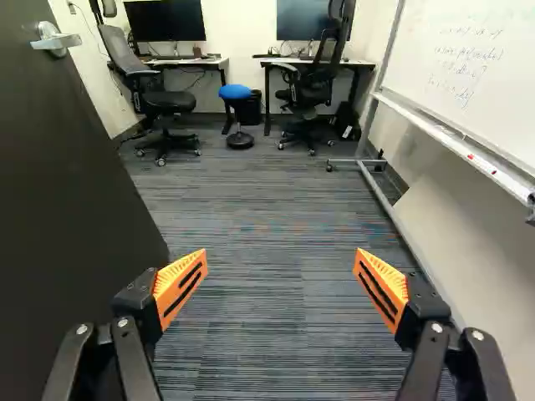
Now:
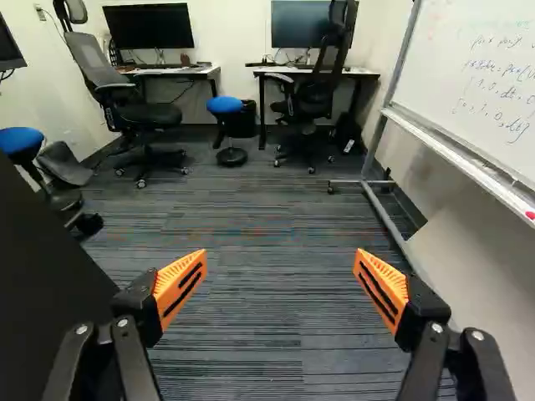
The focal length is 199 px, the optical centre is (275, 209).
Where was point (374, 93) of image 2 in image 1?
[371, 83]
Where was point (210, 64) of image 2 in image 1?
[219, 56]
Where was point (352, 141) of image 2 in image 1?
[350, 127]
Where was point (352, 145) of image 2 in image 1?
[350, 131]
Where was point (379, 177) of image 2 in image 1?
[373, 157]
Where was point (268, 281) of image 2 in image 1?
[275, 235]
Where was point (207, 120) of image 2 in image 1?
[216, 109]
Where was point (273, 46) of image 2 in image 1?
[278, 39]
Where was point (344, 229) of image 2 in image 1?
[340, 198]
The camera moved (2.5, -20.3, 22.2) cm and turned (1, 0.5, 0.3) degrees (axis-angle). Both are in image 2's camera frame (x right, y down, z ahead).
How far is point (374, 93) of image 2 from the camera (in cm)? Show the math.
Same point in image 1: (371, 83)
Lens distortion: small
With the camera's turn undone = (371, 83) rotated by (-1, -0.5, -0.3) degrees = (367, 88)
Parallax in x = 367 - 374 = -7 px, too small to triangulate
Depth ≈ 206.2 cm
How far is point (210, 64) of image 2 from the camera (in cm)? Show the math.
Same point in image 1: (219, 56)
Lens distortion: small
With the camera's turn undone = (219, 56) rotated by (-1, -0.5, -0.3) degrees = (217, 61)
Parallax in x = 217 - 210 = 7 px, too small to triangulate
Depth ≈ 226.6 cm
